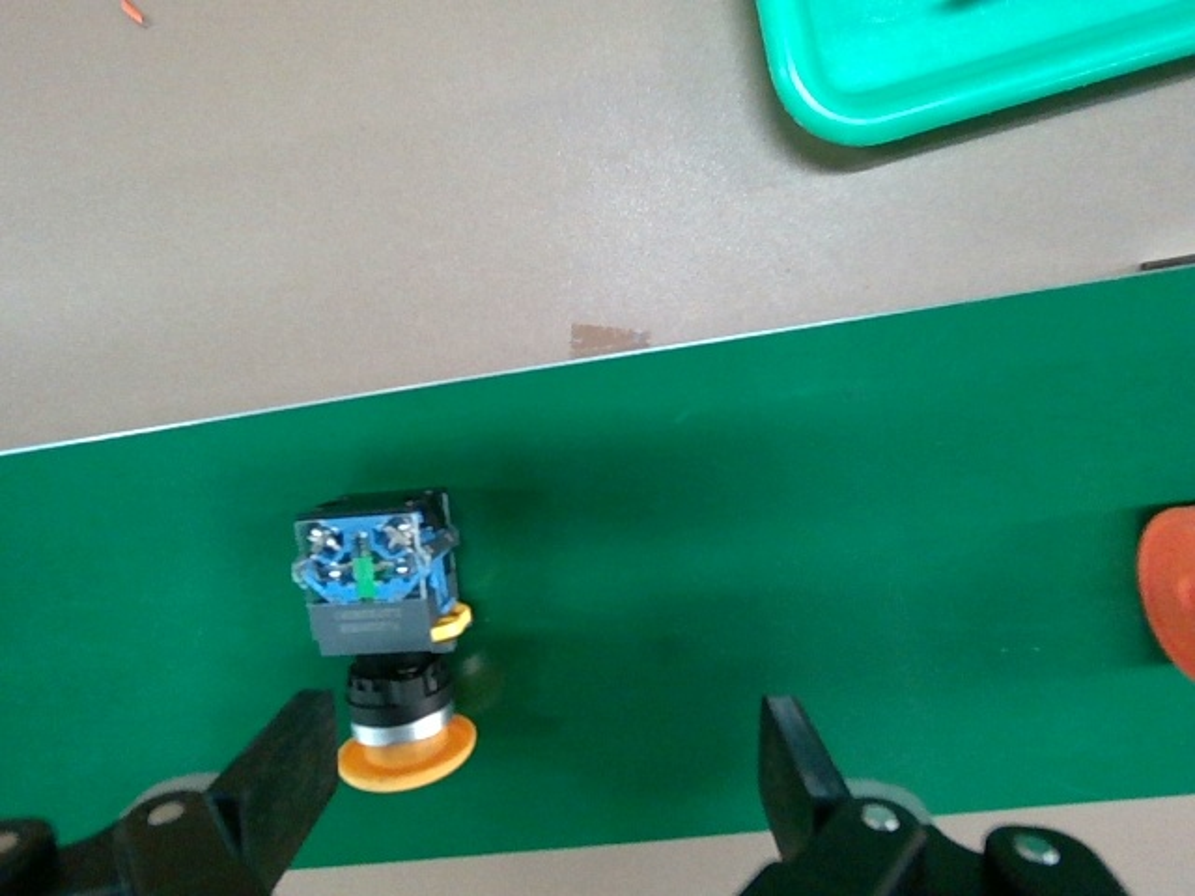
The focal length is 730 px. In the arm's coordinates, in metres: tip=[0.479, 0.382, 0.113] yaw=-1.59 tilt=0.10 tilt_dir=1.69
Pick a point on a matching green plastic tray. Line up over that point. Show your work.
Matching green plastic tray: pixel (869, 73)
Going straight down, the gripper lands at: (579, 634)
Error right in the image ≈ 0.096 m
Error up in the image ≈ 0.176 m
Image right, in the arm's axes = (cos(yaw), sin(yaw)) = (cos(-1.59), sin(-1.59)) = (-0.019, -1.000)
Image up, in the arm's axes = (-sin(yaw), cos(yaw)) = (1.000, -0.019)
Move = error right × image right + error up × image up = 0.096 × (-0.019, -1.000) + 0.176 × (1.000, -0.019) = (0.174, -0.099) m
Goal = tip + move = (0.479, 0.382) + (0.174, -0.099) = (0.653, 0.283) m
Length of the move = √(0.174² + (-0.099)²) = 0.200 m
Lined up to begin with (within 0.02 m)? 0.200 ≥ 0.02, so no
